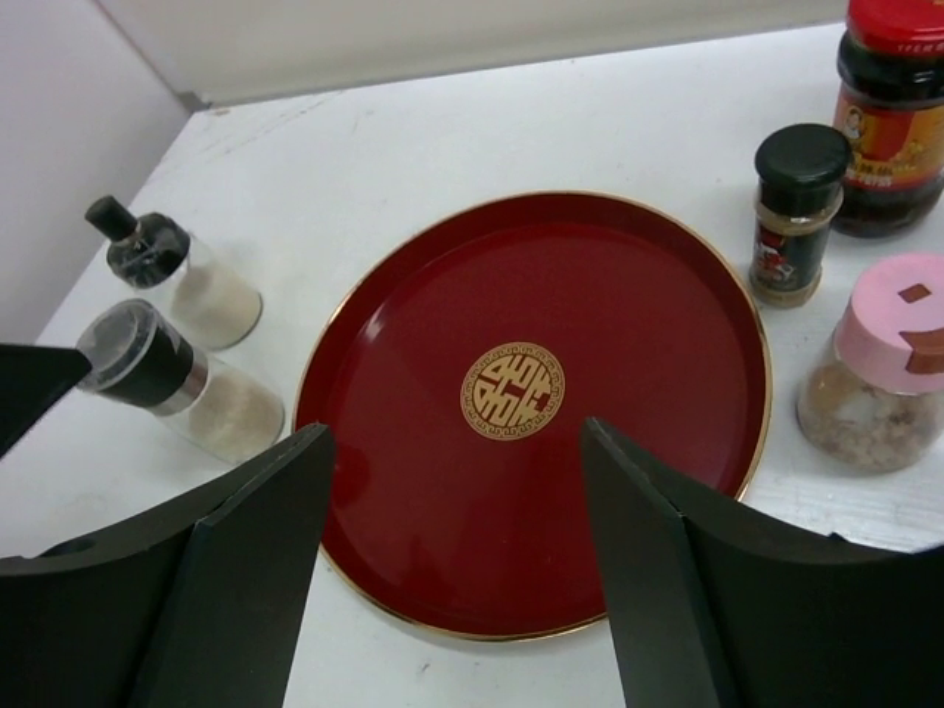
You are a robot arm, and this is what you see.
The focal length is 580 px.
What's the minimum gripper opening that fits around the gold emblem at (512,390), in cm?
7.0 centimetres
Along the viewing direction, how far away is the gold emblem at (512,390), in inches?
14.9 inches
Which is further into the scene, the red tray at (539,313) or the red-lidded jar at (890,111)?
The red tray
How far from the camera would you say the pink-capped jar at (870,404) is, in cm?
24.9 centimetres
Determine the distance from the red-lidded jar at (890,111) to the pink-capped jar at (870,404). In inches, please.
5.8 inches
